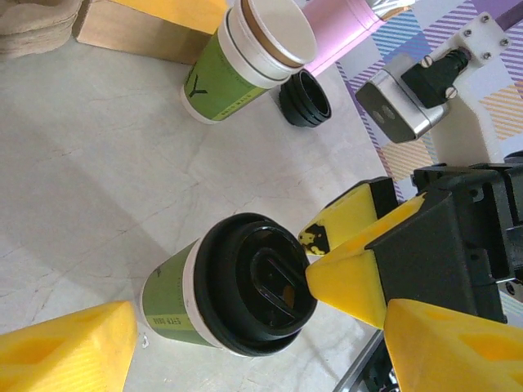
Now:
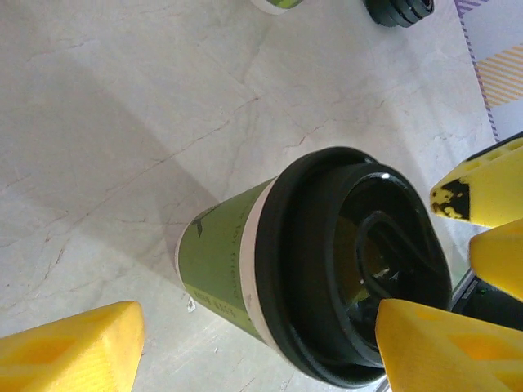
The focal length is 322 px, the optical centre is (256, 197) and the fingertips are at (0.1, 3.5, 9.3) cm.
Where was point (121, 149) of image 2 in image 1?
[94, 223]
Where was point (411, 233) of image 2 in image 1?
[291, 262]
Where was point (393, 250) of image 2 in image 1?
[280, 271]
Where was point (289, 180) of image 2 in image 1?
[211, 234]
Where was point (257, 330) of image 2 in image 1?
[193, 324]
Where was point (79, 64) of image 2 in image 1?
[67, 166]
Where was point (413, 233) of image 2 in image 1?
[292, 262]
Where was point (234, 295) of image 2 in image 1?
[179, 305]
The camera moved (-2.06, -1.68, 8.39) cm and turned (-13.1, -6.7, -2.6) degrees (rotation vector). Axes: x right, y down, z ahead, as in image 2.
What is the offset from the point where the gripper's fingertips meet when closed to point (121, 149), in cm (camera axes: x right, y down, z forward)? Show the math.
Match in image 1: (94, 223)
Lens distortion: small
Without the rotation = (94, 223) rotated by (13.1, 6.7, 2.6) degrees = (138, 143)
Parallax in x = 138 - 121 = 17 px
Pixels from centre = 138 - 256 = -118 px
Depth = (focal length * move right - pixels from centre * move ahead) / parallax = (322 * (-2.06) - (-118) * 8.39) / 17 = (-663.32 - (-990.02)) / 17 = 326.7 / 17 = 19.2 cm
Right of the camera = (x - centre x) * depth / focal length = (121 - 256) * 19.2 / 322 = -8.0 cm
Down from the camera = (y - centre y) * depth / focal length = (149 - 197) * 19.2 / 322 = -2.9 cm
From the fingertips = (right, down, depth) - fingertips = (-8.0, -2.9, 19.2) - (0.1, 3.5, 9.3) = (-8.1, -6.4, 9.9) cm
If I closed now, would that point be between the fingertips? no
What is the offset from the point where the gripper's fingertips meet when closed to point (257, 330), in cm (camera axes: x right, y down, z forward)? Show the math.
Match in image 1: (193, 324)
Lens distortion: small
Without the rotation = (193, 324) rotated by (13.1, 6.7, 2.6) degrees = (230, 241)
Parallax in y = 241 - 330 = -89 px
Pixels from centre = 241 - 197 = 44 px
Depth = (focal length * move down - pixels from centre * move ahead) / parallax = (322 * (-1.68) - 44 * 8.39) / (-89) = (-540.96 - 369.16) / (-89) = -910.12 / (-89) = 10.2 cm
Right of the camera = (x - centre x) * depth / focal length = (257 - 256) * 10.2 / 322 = 0.0 cm
Down from the camera = (y - centre y) * depth / focal length = (330 - 197) * 10.2 / 322 = 4.2 cm
From the fingertips = (right, down, depth) - fingertips = (0.0, 4.2, 10.2) - (0.1, 3.5, 9.3) = (-0.1, 0.7, 0.9) cm
If I closed now, would that point be between the fingertips? maybe
